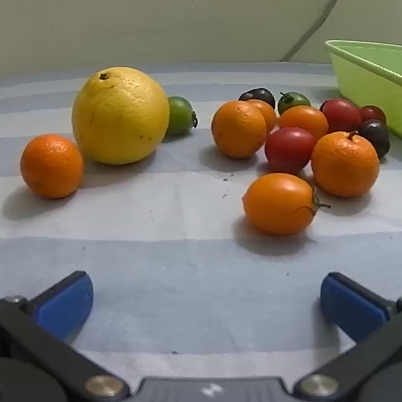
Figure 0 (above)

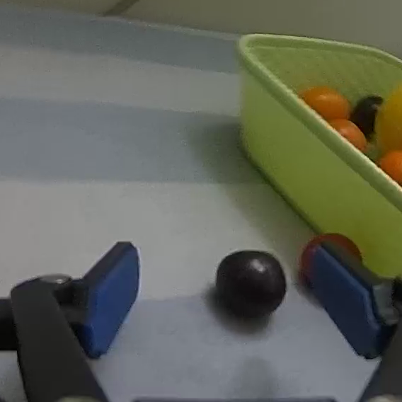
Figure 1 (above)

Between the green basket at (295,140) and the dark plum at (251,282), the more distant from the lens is the green basket.
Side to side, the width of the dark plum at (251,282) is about 27 mm.
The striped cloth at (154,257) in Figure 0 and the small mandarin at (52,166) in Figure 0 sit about 80 mm from each other.
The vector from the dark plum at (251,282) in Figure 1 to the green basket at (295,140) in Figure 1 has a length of 76 mm.
